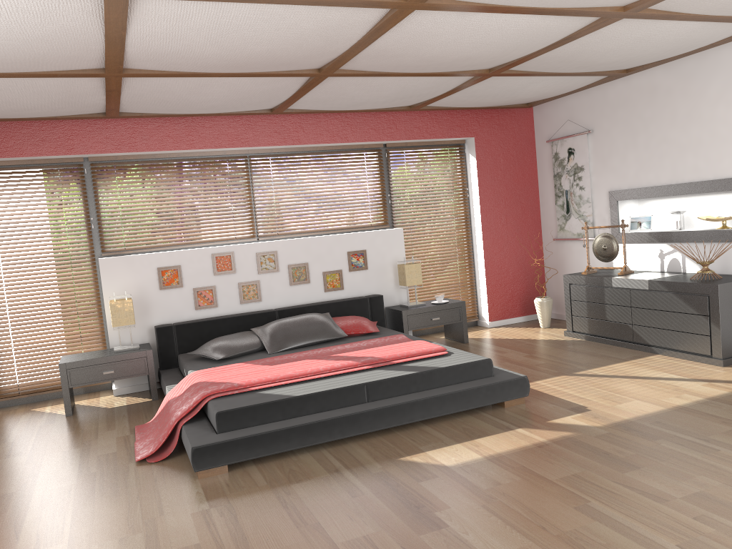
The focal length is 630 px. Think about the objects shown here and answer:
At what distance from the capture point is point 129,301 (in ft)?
17.2

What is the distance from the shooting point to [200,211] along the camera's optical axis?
6.01m

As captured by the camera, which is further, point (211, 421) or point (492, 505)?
point (211, 421)

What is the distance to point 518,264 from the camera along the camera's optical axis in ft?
23.5

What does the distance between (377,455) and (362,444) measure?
220mm

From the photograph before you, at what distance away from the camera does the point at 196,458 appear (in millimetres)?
3390

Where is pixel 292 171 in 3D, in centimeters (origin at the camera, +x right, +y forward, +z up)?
(-74, 639, 104)

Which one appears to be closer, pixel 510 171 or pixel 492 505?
pixel 492 505

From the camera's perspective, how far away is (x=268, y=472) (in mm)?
3439

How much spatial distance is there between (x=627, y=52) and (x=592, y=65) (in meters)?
0.38

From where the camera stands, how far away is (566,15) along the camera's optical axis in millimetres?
3626

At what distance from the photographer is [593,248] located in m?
6.01

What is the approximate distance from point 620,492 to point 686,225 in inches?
147

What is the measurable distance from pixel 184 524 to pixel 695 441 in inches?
102

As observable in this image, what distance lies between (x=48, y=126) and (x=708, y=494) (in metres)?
5.37

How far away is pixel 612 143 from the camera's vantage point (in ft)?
20.1

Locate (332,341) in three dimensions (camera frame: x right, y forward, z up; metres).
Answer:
(-0.28, 5.43, -0.57)

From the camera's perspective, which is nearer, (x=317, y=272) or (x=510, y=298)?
(x=317, y=272)

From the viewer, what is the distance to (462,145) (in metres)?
7.06

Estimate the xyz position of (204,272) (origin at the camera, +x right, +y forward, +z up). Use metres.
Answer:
(-1.47, 5.77, 0.02)

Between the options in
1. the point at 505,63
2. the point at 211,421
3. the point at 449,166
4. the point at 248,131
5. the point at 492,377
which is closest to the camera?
the point at 211,421

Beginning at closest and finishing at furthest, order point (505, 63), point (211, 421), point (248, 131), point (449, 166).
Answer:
point (211, 421)
point (505, 63)
point (248, 131)
point (449, 166)

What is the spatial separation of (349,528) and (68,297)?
13.0 ft
